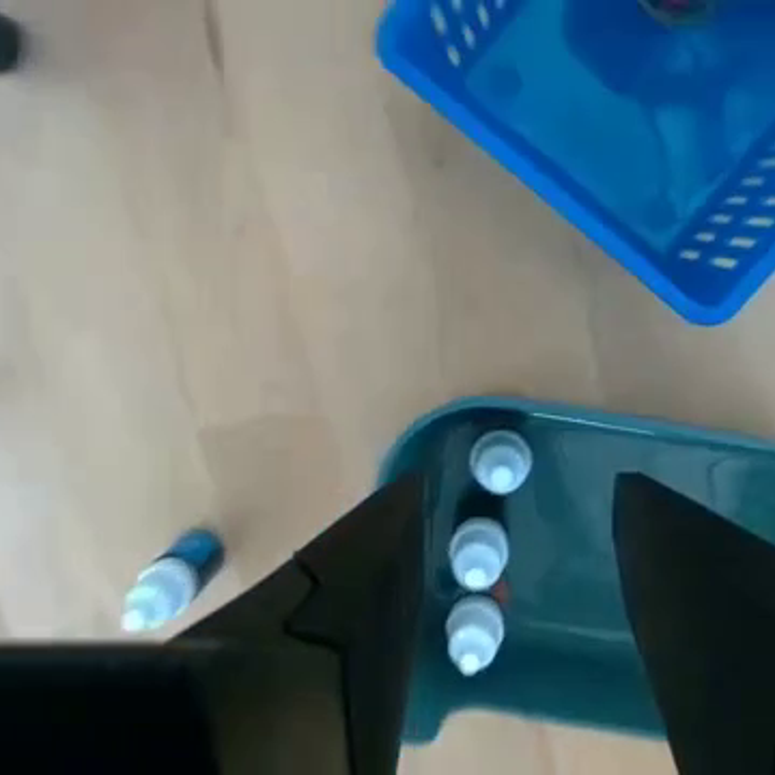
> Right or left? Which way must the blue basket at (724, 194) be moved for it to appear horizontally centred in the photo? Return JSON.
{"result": "left"}
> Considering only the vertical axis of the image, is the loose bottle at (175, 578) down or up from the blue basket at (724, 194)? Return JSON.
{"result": "down"}
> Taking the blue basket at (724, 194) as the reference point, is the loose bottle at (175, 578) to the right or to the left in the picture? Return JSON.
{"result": "left"}
